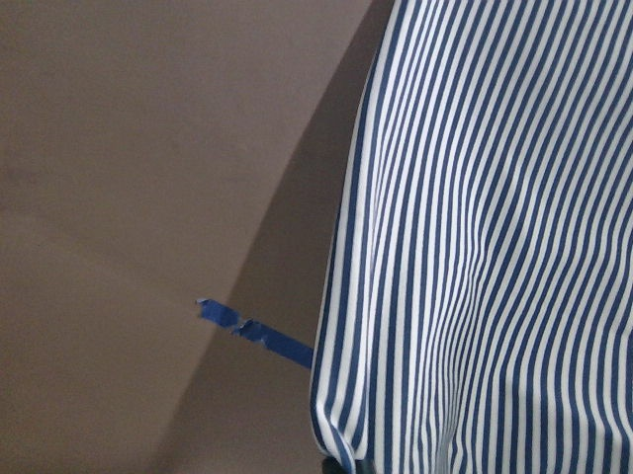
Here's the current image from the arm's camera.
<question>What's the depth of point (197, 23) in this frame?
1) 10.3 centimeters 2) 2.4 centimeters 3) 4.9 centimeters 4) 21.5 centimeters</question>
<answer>4) 21.5 centimeters</answer>
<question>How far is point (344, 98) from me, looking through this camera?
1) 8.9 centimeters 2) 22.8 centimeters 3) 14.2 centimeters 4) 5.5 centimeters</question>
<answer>2) 22.8 centimeters</answer>
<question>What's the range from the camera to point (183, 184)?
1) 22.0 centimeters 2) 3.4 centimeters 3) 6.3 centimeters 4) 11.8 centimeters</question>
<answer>1) 22.0 centimeters</answer>
